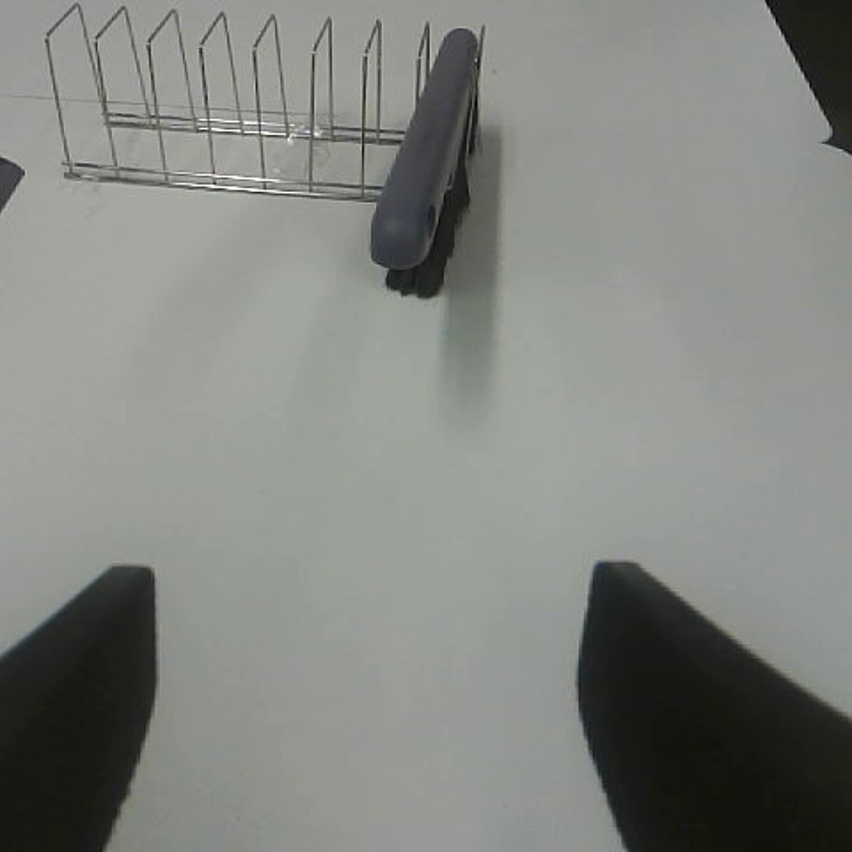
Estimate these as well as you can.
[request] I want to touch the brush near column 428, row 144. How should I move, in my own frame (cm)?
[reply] right: 4.2 centimetres, then up: 2.7 centimetres, then forward: 40.3 centimetres
